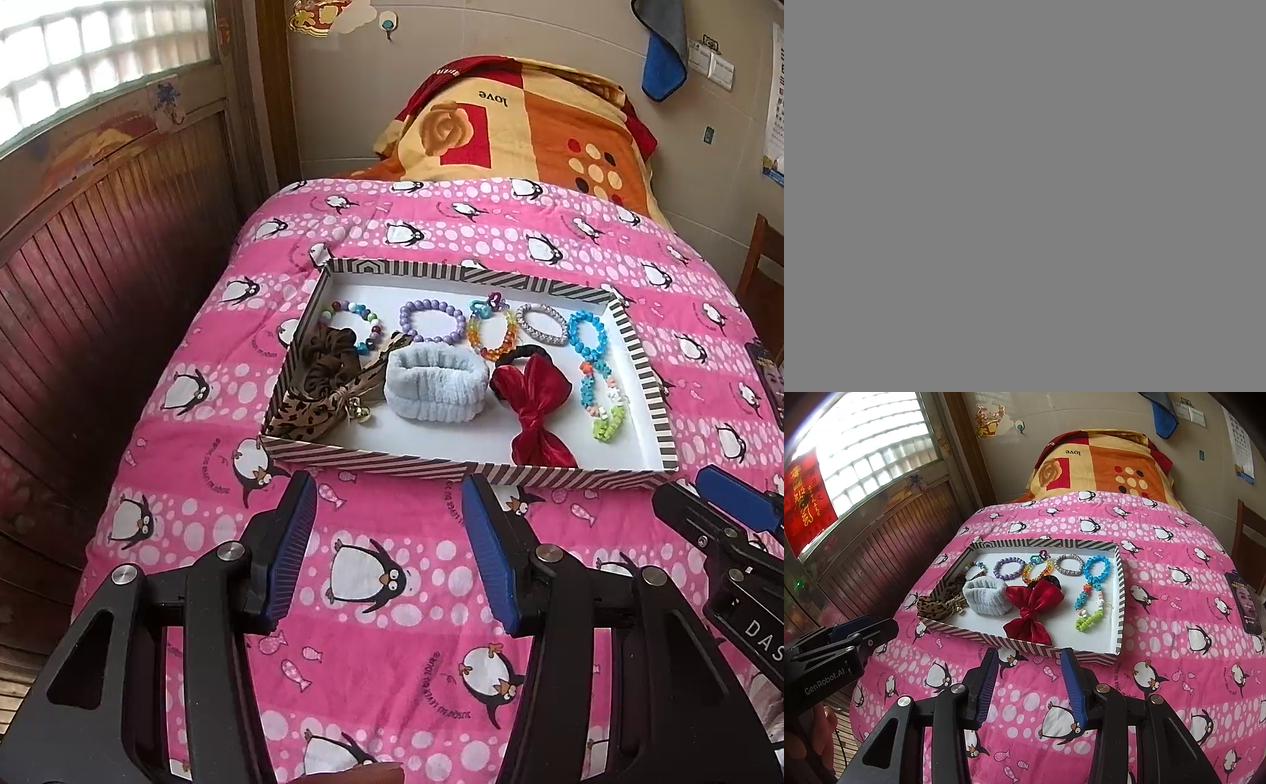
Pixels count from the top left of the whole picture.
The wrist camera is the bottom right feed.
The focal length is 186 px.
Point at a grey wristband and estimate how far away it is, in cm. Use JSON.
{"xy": [989, 596], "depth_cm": 27.4}
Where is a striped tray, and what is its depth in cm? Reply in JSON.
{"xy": [1025, 648], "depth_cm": 23.0}
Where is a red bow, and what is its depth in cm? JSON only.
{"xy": [1033, 611], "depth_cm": 26.0}
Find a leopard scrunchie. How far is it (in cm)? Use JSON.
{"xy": [934, 607], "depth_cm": 29.7}
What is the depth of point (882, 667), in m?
0.27
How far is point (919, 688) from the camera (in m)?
0.24
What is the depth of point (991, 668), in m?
0.10
